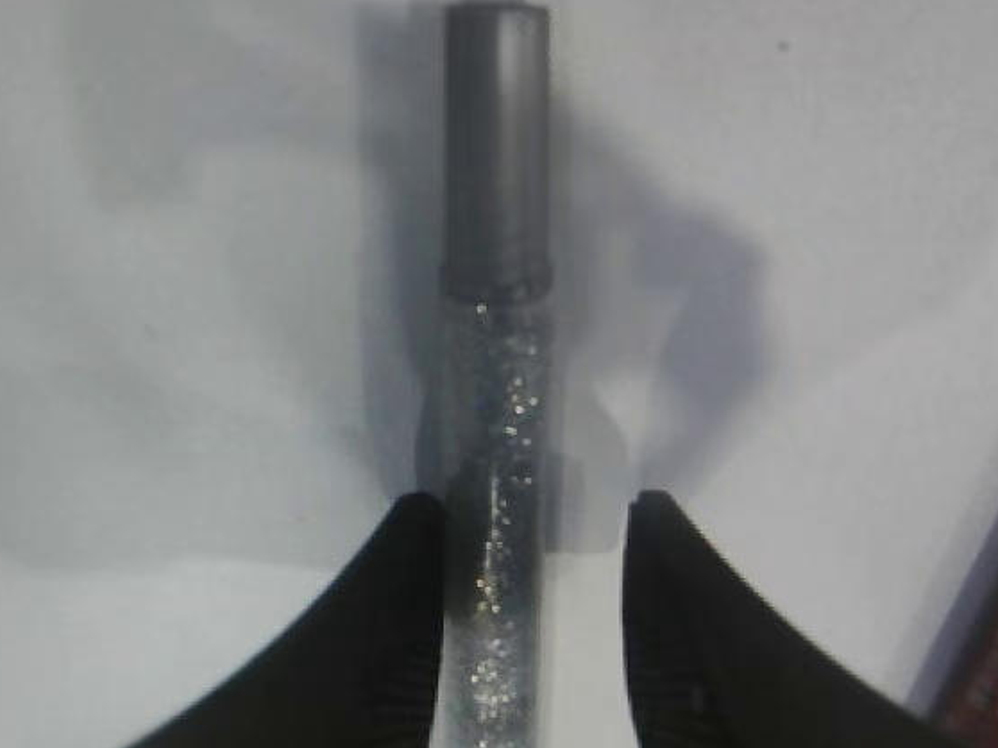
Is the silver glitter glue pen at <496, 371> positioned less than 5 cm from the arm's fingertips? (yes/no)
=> yes
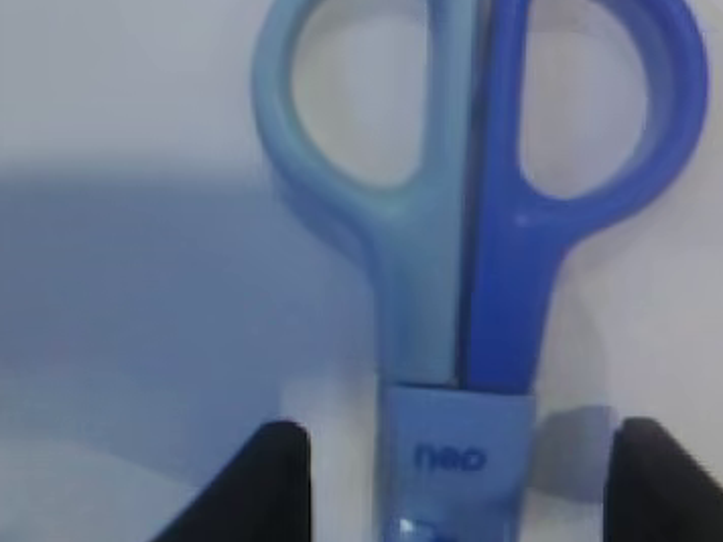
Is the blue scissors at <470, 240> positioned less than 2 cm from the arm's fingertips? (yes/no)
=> no
